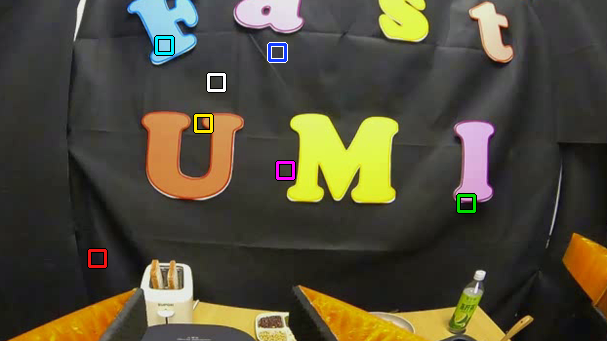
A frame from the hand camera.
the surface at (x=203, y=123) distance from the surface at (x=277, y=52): 35 centimeters
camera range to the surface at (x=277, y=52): 91 centimeters
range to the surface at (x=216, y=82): 90 centimeters
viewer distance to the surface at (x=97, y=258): 87 centimeters
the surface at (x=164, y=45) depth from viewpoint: 86 centimeters
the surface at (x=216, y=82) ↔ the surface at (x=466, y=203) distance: 92 centimeters
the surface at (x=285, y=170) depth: 93 centimeters
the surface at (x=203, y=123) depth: 90 centimeters
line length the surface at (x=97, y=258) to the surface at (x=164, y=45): 88 centimeters
